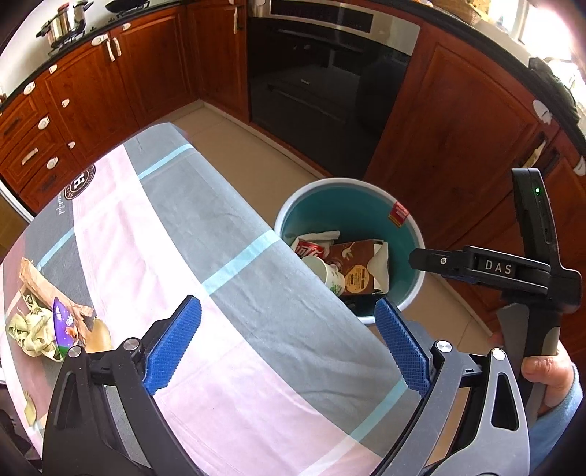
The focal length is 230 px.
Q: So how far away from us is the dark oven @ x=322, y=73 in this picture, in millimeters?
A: 526 mm from the camera.
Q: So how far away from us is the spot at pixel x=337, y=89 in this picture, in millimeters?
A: 536 mm from the camera.
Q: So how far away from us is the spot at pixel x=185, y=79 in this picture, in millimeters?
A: 949 mm from the camera.
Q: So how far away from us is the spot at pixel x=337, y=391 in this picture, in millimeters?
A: 168 mm from the camera.
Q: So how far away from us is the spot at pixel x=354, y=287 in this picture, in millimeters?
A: 386 mm from the camera.
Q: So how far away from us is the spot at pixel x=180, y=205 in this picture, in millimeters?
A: 254 mm from the camera.
